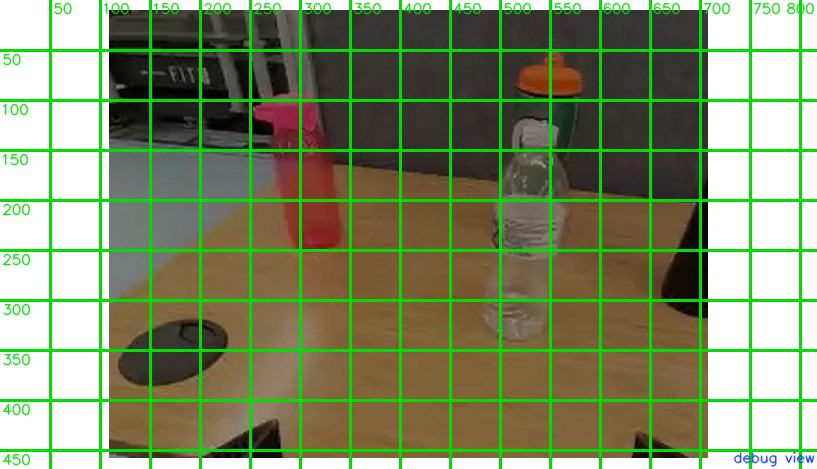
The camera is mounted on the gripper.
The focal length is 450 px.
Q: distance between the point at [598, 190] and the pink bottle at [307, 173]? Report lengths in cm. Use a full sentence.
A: Taking depth into account, the point at [598, 190] and the pink bottle at [307, 173] are 50.2 cm apart.
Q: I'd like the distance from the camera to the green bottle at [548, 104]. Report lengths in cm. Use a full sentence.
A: From the viewpoint of this photo, the green bottle at [548, 104] is 51.2 cm away.
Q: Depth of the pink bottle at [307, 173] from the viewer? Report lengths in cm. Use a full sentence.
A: By my estimate, the pink bottle at [307, 173] is 56.4 cm from the camera.
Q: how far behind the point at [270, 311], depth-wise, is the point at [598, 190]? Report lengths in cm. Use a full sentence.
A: Measured from the camera, the point at [598, 190] sits behind the point at [270, 311] by 29.3 cm.
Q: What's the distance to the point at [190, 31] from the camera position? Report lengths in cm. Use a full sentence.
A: The point at [190, 31] has a depth from the camera of 301.7 cm.
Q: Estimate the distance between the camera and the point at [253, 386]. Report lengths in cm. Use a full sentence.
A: The estimated depth of the point at [253, 386] from the camera is 39.8 cm.
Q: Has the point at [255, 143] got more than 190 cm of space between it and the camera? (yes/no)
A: Yes.
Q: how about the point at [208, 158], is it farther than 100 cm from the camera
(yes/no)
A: Yes.
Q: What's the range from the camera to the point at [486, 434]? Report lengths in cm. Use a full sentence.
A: The distance between the lens and the point at [486, 434] is 33.9 cm.
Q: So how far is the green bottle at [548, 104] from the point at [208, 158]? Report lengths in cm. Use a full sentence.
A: The estimated distance from the point at [208, 158] to the green bottle at [548, 104] is 293.9 cm.
